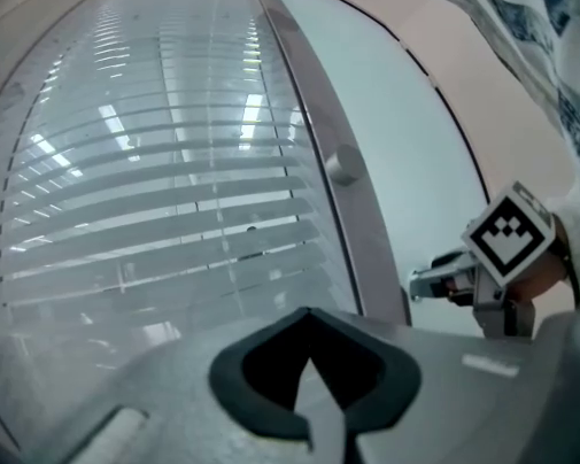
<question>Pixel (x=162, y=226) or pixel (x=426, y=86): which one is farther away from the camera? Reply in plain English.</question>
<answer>Measured from the camera, the farther of pixel (x=162, y=226) and pixel (x=426, y=86) is pixel (x=426, y=86).</answer>
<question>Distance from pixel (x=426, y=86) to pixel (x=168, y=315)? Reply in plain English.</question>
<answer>Measured point to point, pixel (x=168, y=315) and pixel (x=426, y=86) are 106.8 centimetres apart.</answer>
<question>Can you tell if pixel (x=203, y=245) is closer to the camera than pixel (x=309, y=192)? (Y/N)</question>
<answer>Y</answer>
